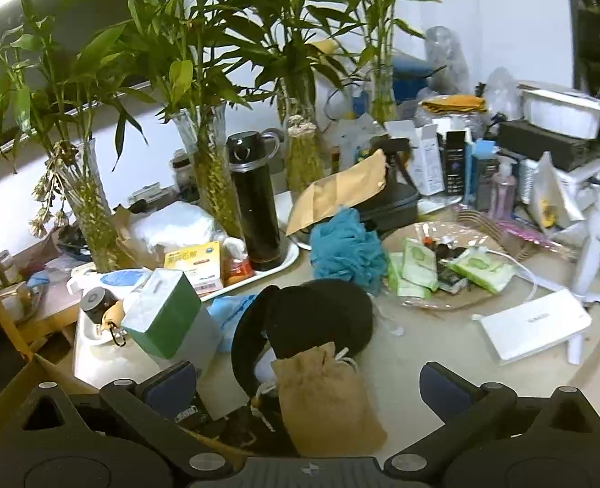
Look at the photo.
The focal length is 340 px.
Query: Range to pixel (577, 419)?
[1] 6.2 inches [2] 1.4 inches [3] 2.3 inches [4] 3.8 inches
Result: 3
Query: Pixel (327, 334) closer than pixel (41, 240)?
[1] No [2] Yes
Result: 2
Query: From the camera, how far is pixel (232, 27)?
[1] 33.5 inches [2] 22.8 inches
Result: 2
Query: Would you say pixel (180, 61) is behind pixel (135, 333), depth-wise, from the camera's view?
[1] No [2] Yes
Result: 2
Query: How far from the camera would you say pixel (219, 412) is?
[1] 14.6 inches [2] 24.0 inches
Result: 1
